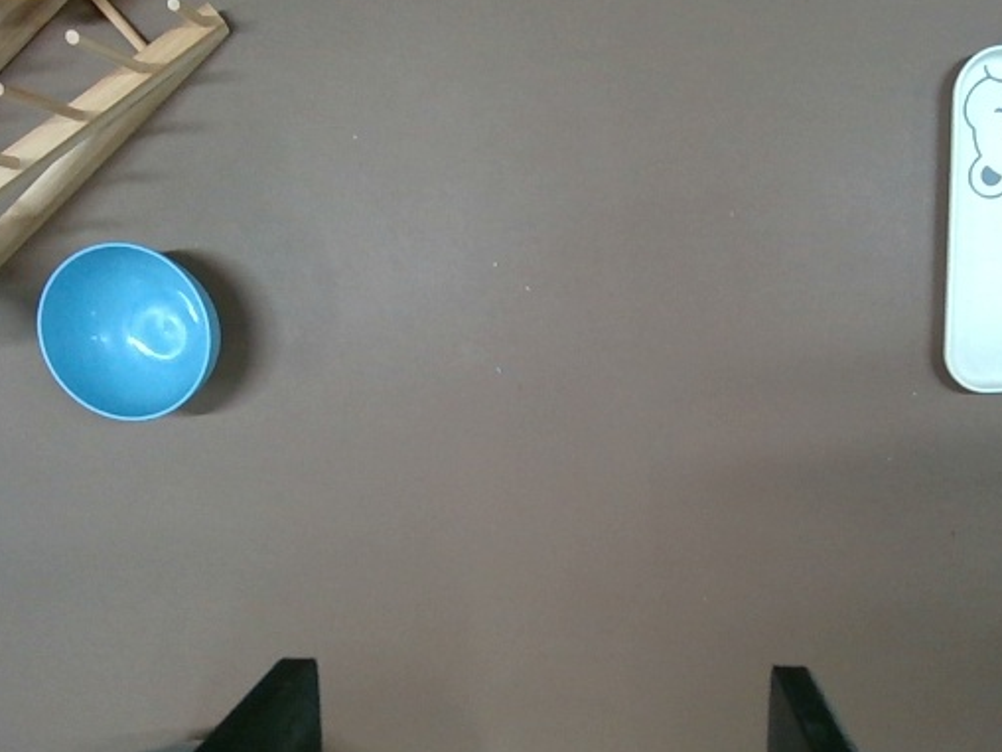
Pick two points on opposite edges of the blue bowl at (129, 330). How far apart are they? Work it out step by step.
True size: about 13.5 cm
Edges: (66, 391), (186, 271)
Size in pixels = sqrt((186 - 66)^2 + (391 - 271)^2) = 170 px
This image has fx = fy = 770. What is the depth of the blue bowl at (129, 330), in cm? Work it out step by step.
Depth = focal length * true size / size in pixels = 770 * 13.5 / 170 = 61.1 cm
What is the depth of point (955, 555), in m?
0.652
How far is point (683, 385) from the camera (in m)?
0.633
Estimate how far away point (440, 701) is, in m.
0.678
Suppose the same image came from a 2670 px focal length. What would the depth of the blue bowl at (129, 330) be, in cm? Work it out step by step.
Depth = focal length * true size / size in pixels = 2670 * 13.5 / 170 = 212.0 cm
